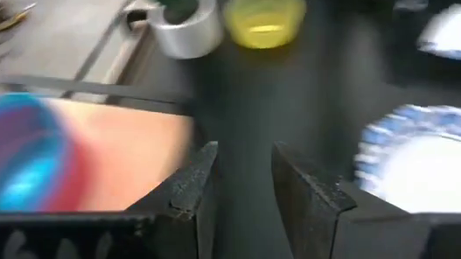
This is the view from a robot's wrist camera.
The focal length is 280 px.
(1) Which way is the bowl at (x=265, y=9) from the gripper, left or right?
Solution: Right.
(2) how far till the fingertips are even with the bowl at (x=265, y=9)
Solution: 0.430 m.
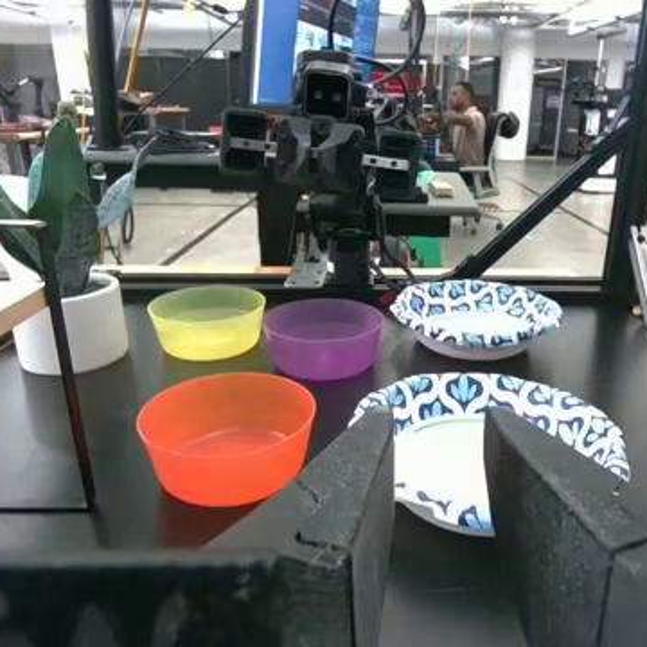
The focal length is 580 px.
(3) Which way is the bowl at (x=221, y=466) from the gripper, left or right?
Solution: Left.
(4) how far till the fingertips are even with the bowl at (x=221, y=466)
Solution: 0.208 m.
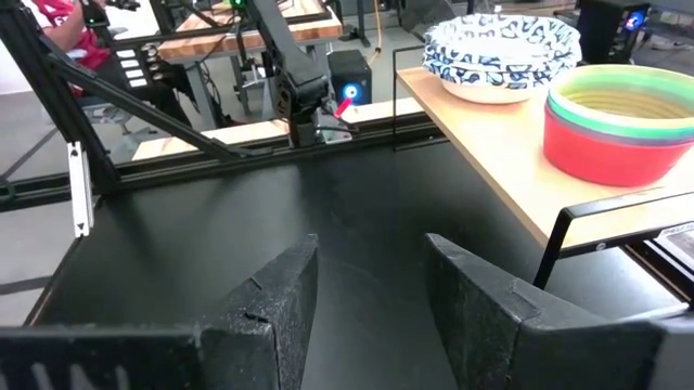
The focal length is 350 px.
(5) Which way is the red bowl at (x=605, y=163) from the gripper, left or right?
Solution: Right.
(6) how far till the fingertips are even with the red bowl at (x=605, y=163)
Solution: 0.176 m.
